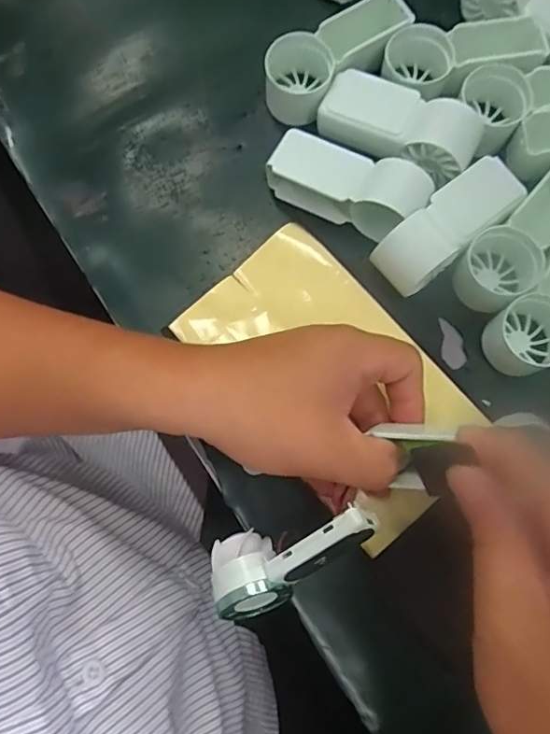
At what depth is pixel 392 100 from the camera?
31.7 centimetres

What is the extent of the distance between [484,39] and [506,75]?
0.032 meters

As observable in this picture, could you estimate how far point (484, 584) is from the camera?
19.3 centimetres

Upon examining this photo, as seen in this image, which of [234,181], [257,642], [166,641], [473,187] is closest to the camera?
[166,641]

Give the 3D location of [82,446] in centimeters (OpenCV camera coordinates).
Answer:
(-14.9, 6.2, 41.1)

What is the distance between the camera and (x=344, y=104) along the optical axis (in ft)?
1.051

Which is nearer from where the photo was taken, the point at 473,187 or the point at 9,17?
the point at 473,187

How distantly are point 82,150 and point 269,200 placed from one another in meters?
0.128

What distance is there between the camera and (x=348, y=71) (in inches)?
12.76

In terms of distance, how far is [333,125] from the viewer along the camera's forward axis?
32.4 centimetres

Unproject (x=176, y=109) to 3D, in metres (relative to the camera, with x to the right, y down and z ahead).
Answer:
(-0.063, -0.164, 0.347)

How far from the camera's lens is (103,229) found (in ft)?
1.099

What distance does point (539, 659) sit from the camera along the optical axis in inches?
6.72

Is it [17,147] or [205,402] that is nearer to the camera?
[205,402]

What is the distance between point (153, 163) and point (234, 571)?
0.247 meters

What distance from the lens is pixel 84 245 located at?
12.97 inches

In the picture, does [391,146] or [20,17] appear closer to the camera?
[391,146]

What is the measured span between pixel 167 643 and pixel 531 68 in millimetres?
381

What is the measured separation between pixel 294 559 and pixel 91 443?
0.746ft

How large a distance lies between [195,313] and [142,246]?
0.057 m

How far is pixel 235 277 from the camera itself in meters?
0.324

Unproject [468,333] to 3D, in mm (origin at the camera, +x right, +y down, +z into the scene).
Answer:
(112, -19, 316)

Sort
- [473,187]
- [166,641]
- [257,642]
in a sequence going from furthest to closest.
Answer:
[257,642] → [473,187] → [166,641]
